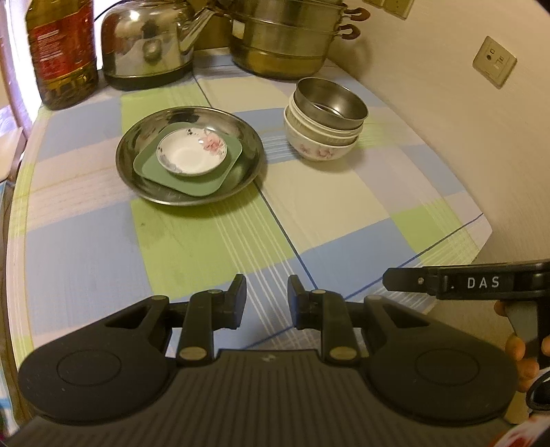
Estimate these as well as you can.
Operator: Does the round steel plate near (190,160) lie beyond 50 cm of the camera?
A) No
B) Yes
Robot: A
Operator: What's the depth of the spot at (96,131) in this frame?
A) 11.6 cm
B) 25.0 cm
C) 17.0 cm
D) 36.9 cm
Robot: D
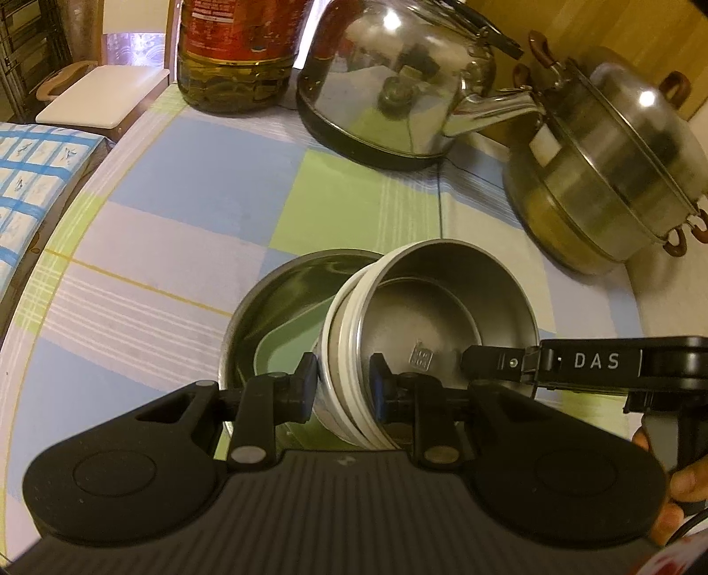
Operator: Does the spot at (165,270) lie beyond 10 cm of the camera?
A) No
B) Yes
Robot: B
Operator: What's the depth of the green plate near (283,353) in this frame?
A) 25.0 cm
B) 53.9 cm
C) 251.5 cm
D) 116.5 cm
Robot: A
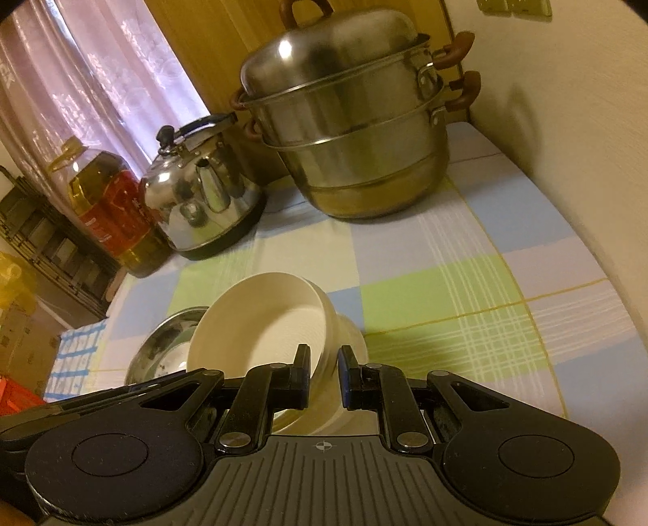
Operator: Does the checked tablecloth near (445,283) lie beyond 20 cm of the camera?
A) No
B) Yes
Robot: B
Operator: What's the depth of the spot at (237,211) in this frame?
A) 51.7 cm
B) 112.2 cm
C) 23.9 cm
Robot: A
